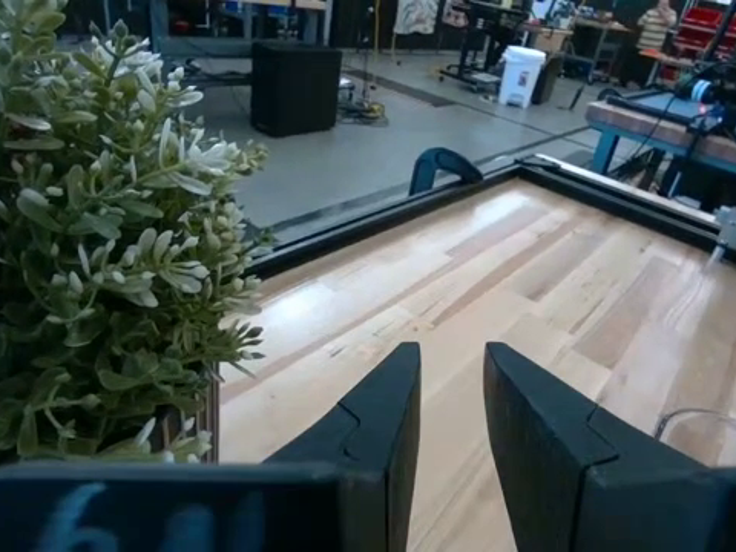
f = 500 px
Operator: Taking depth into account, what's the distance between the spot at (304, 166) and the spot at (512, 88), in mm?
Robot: 3000 millimetres
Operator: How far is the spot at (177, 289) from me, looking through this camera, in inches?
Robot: 5.4 inches
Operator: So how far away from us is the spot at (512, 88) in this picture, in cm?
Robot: 504.1 centimetres
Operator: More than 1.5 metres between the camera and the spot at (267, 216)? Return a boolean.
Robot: true
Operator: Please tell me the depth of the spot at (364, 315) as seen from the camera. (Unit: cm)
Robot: 41.8 centimetres
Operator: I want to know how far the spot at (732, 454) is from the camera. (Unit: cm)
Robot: 32.7 centimetres
